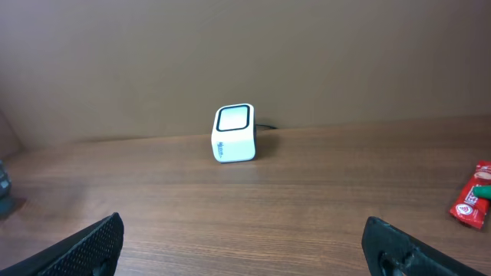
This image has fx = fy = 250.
Give the horizontal offset in the image from the fingertips to the red packet near x=471, y=206. -> 0.278 metres right
By how much should the gripper move forward to bring its tips level with the red packet near x=471, y=206? -> Approximately 0.170 metres
